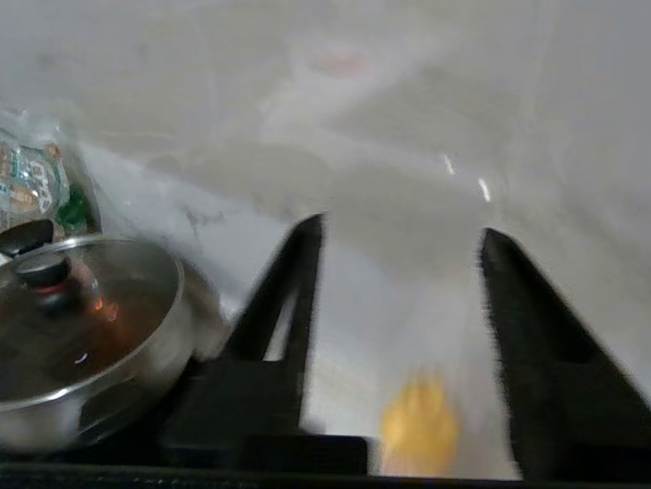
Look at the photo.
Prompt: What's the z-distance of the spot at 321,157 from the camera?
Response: 37.9 centimetres

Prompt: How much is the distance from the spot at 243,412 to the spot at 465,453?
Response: 40.1 centimetres

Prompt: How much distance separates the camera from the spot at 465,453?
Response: 40.8 centimetres

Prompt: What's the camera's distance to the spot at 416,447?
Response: 42.1 centimetres

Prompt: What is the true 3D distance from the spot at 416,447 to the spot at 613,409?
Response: 38.9 centimetres

